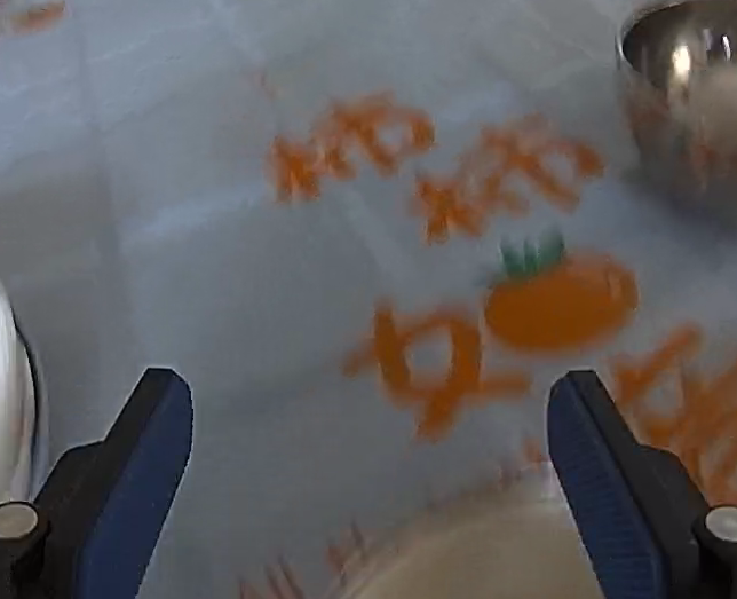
Given the spot at pixel (261, 147) and the spot at pixel (418, 536), return the one farther from the camera. Answer: The spot at pixel (261, 147)
Which one is deeper in the image, the spot at pixel (177, 408) or the spot at pixel (388, 330)? Answer: The spot at pixel (388, 330)
Looking at this photo, what's the depth of the spot at pixel (627, 111)? Answer: Approx. 24.1 cm
Could you tell me how far apart the spot at pixel (177, 408) and the spot at pixel (440, 324) really are? Answer: Approx. 14.1 cm
Of the spot at pixel (259, 154) and the spot at pixel (440, 324), which has the smaller depth? Answer: The spot at pixel (440, 324)
